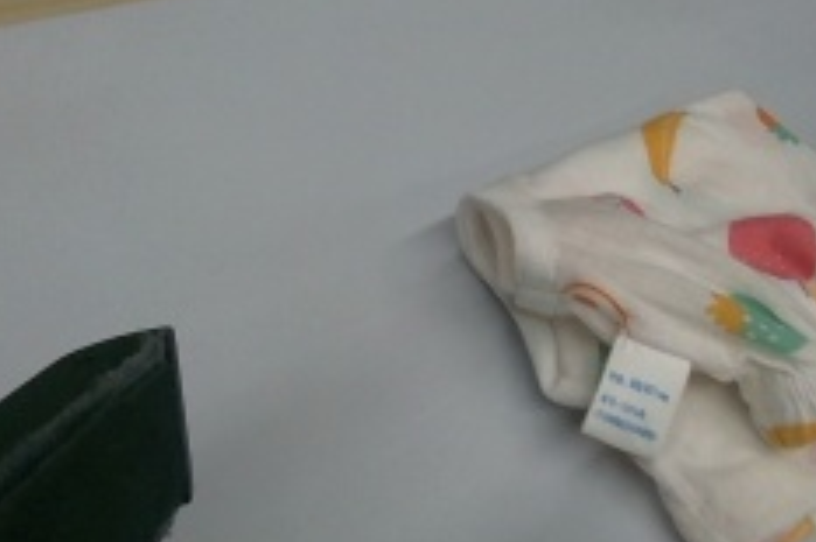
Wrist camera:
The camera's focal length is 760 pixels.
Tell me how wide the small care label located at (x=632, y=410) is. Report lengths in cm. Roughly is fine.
2cm.
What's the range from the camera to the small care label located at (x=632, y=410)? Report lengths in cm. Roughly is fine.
19cm.
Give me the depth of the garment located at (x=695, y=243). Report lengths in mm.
211mm.
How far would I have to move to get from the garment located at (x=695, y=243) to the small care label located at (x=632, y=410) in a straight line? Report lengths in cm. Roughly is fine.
5cm.
